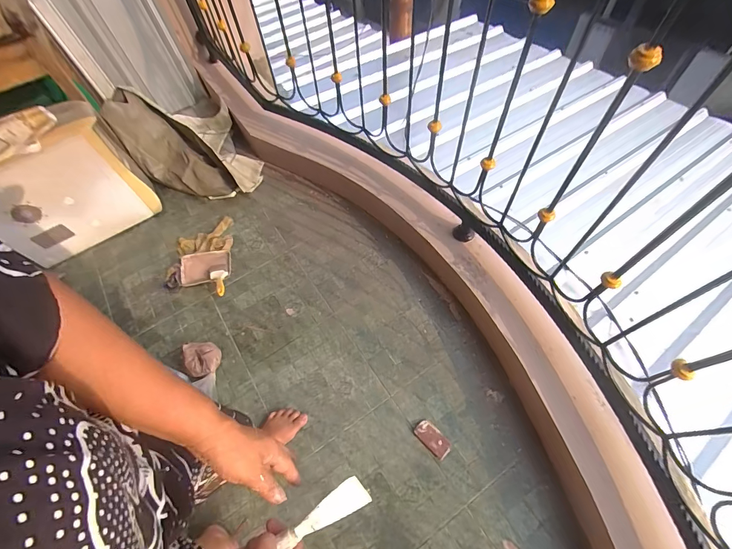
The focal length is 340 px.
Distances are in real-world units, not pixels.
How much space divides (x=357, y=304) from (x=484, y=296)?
428 millimetres

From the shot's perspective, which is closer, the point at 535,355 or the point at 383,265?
the point at 535,355

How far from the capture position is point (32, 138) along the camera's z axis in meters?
1.018

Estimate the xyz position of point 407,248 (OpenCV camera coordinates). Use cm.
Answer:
(16.1, -10.3, 134.3)

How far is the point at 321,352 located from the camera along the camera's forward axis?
1143 mm

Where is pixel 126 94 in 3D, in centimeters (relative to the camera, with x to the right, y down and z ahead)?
(-88.4, -66.5, 127.0)

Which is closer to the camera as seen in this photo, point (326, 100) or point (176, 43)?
point (176, 43)

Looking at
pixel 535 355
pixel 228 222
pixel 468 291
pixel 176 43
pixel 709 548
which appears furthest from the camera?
pixel 176 43

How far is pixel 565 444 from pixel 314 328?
80.8 cm

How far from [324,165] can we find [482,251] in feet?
2.302

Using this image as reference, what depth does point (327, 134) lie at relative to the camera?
1.281m

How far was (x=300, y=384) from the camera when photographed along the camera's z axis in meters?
1.097

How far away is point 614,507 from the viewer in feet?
2.760

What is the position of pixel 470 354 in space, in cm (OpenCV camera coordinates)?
(33.8, 25.6, 111.1)

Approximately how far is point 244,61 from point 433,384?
1330mm

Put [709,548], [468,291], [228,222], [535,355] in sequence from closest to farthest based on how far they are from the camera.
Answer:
[709,548], [535,355], [468,291], [228,222]

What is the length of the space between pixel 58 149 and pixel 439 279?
129.7 centimetres

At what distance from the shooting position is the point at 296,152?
1411 mm

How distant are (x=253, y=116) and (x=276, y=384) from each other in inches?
42.52

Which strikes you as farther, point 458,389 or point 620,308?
point 620,308

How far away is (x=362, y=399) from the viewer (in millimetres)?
1064

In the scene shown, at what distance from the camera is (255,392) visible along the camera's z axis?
1.088 metres

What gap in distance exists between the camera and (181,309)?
1232mm
